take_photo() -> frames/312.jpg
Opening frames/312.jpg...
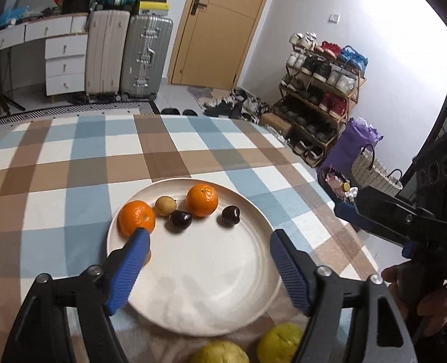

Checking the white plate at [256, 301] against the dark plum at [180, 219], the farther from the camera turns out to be the dark plum.
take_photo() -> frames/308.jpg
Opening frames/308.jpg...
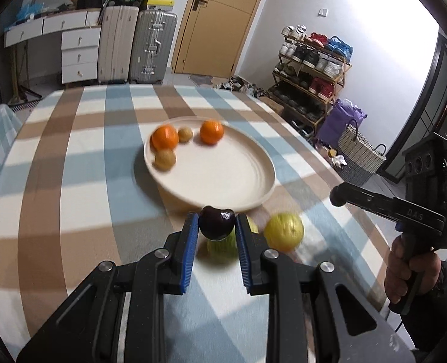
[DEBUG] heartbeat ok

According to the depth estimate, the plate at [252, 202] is 25.2 centimeters from the camera.
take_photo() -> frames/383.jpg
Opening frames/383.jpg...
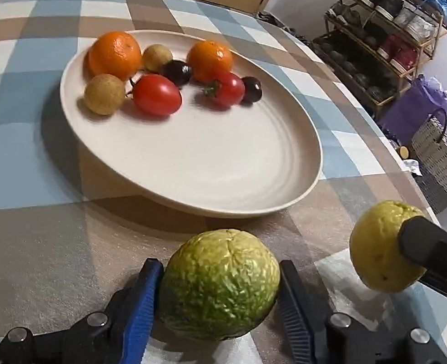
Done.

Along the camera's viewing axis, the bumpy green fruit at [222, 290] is 10.4 centimeters out.
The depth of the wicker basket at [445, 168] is 93.1 centimeters.
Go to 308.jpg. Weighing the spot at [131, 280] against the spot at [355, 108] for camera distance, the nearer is the spot at [131, 280].
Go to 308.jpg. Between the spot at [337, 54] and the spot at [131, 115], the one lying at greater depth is the spot at [337, 54].
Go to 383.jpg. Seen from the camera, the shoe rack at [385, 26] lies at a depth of 145.7 centimeters.
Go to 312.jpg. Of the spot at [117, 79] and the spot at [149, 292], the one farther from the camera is the spot at [117, 79].
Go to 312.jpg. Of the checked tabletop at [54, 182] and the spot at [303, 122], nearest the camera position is the checked tabletop at [54, 182].
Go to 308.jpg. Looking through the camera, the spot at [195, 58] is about 232.6 centimeters away.
